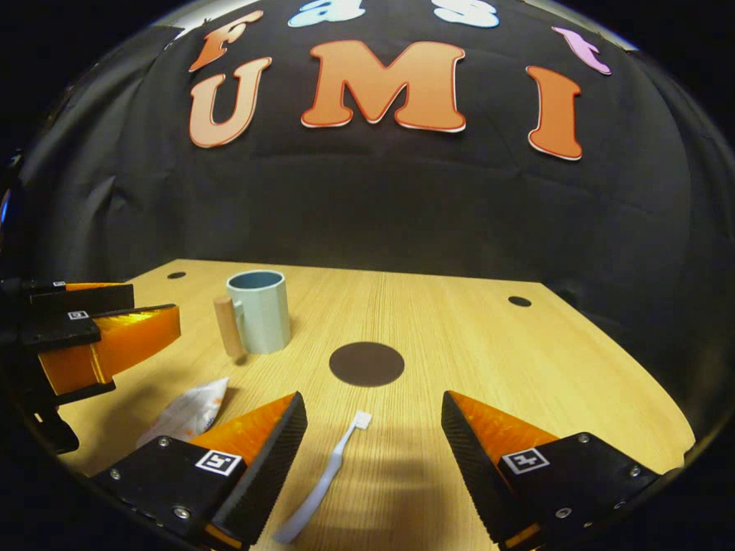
- what depth is the toothbrush at (x=324, y=481) at
In cm, please.
= 13.3
- Please verify whether the lens is less than 50cm from the coaster at (x=367, y=365). Yes or no?
= Yes
- Report the point-to-point distance between the coaster at (x=367, y=365) and the toothbrush at (x=324, y=481). In cm, please.
= 16.0
